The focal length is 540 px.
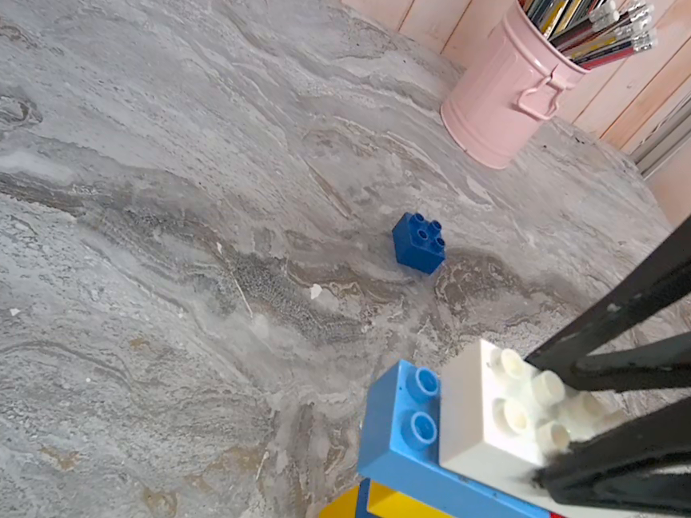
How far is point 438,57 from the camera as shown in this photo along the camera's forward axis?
2.076 ft

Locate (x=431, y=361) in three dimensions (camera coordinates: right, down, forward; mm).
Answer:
(56, 64, 341)

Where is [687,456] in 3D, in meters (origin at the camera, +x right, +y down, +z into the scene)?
(0.071, 0.038, 0.103)

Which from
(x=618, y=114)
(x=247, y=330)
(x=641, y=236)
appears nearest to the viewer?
(x=247, y=330)

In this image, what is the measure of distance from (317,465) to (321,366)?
0.056 meters

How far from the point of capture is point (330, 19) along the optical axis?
555 millimetres

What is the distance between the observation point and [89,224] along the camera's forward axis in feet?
0.928

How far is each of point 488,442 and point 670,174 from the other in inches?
32.48

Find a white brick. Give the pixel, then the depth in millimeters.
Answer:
(485,408), 129 millimeters

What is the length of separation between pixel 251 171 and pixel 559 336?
0.264 m

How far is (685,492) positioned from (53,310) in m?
0.248

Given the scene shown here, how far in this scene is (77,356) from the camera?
0.237 m

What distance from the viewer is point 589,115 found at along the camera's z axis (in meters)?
0.784

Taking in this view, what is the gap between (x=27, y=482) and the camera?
19.8cm

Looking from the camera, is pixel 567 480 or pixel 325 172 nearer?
pixel 567 480

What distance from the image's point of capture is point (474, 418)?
13.1 cm

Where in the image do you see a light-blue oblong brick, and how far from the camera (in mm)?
[404, 432], 140 mm

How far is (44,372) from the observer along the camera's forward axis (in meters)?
0.226

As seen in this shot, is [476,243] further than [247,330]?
Yes
